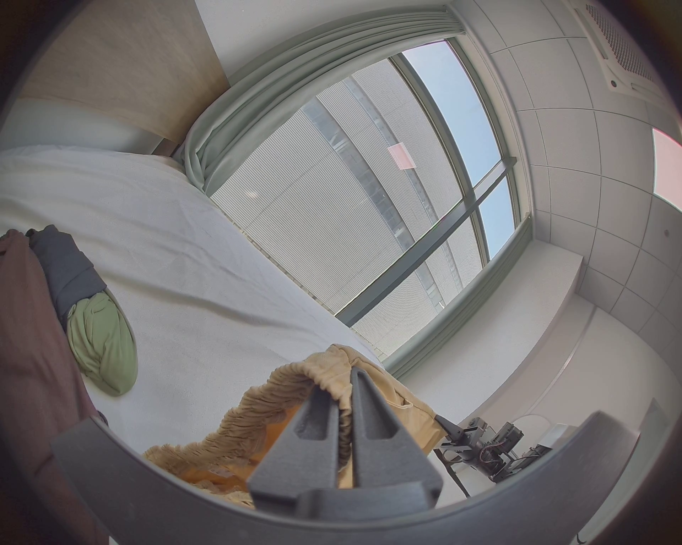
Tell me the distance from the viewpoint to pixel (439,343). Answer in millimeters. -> 1709 mm
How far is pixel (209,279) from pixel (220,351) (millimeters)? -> 221 mm
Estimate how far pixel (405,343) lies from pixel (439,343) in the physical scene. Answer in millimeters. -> 391 mm
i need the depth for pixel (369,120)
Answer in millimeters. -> 995 mm
